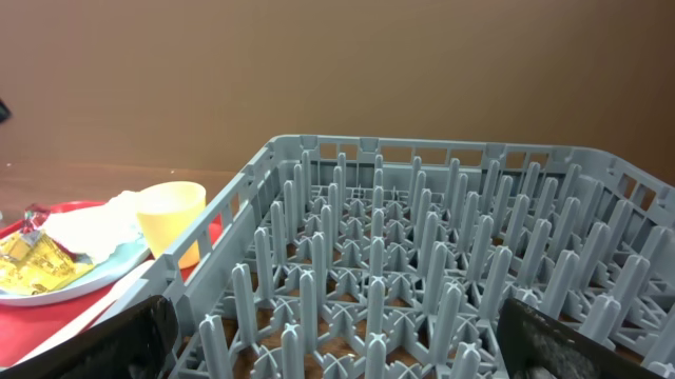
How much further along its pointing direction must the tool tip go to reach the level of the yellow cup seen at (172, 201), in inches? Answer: 10.8 inches.
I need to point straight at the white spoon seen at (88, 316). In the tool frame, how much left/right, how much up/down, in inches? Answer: Left: 9.1 inches and down: 6.6 inches.
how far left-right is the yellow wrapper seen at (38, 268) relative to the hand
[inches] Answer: Left: 12.1 inches.
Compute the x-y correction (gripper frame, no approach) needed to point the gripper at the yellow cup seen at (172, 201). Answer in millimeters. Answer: Left: 187 millimeters and down: 104 millimeters.
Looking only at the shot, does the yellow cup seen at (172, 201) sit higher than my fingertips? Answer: Yes.
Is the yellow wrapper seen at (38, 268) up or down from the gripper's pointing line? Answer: Down.
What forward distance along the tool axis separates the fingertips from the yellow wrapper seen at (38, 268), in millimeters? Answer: 209 millimeters.
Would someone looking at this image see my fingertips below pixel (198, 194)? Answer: Yes.
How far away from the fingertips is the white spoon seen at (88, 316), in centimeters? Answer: 32.9 centimeters.
